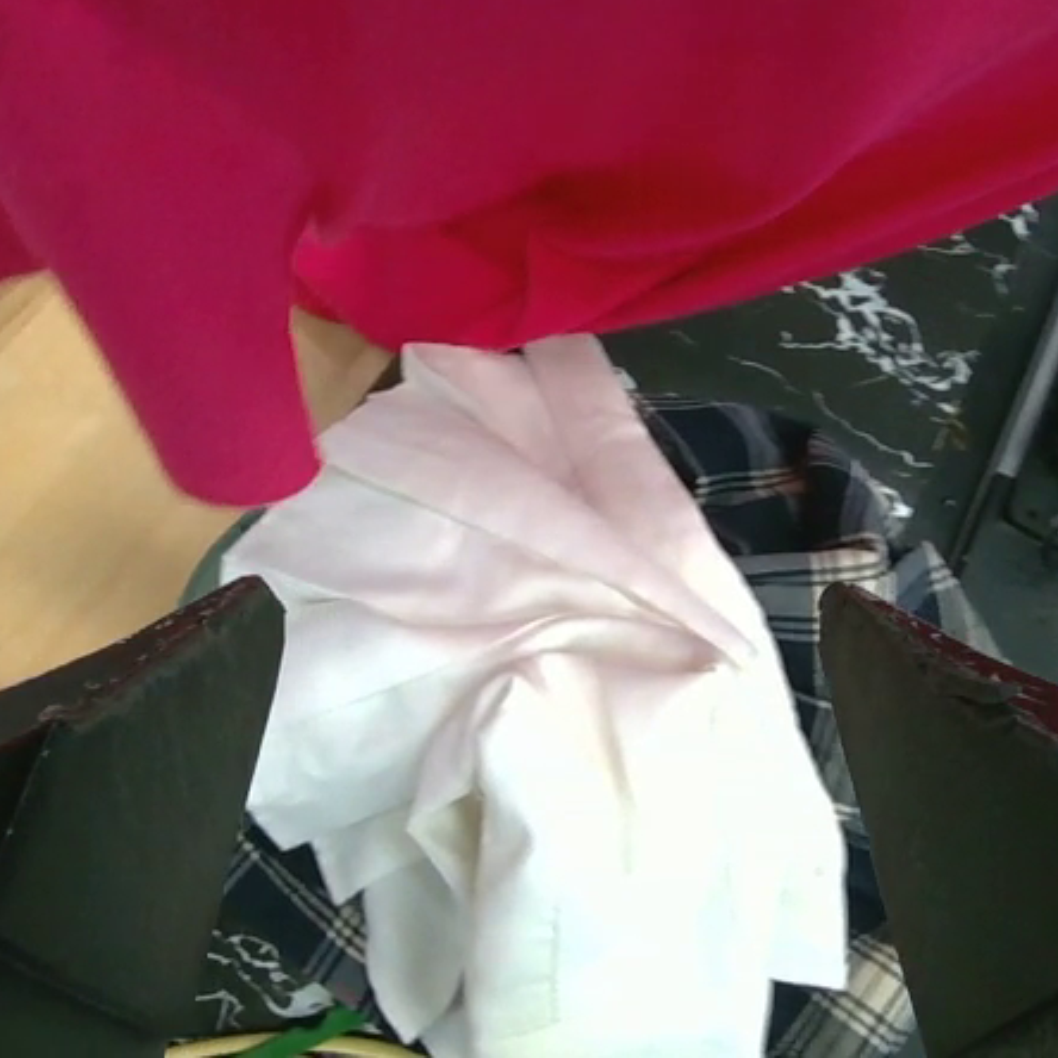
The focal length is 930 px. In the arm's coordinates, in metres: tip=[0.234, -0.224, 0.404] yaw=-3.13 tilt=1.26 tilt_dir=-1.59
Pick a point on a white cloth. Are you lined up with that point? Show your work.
White cloth: at (534, 747)
Spot straight below the gripper: (508, 758)
Offset right in the picture ~ 0.009 m
Offset up in the picture ~ 0.004 m
Picture right, in the arm's axes = (cos(yaw), sin(yaw)) = (cos(-3.13), sin(-3.13)) = (-1.000, -0.012)
Picture up, in the arm's axes = (-sin(yaw), cos(yaw)) = (0.012, -1.000)
Move = offset right * picture right + offset up * picture up = 0.009 * (-1.000, -0.012) + 0.004 * (0.012, -1.000) = (-0.009, -0.004) m
Target = tip + move = (0.234, -0.224) + (-0.009, -0.004) = (0.225, -0.228) m
Distance to move = sqrt((-0.009)**2 + (-0.004)**2) = 0.010 m
Lined up (within 0.02 m)? 0.010 < 0.02, so yes
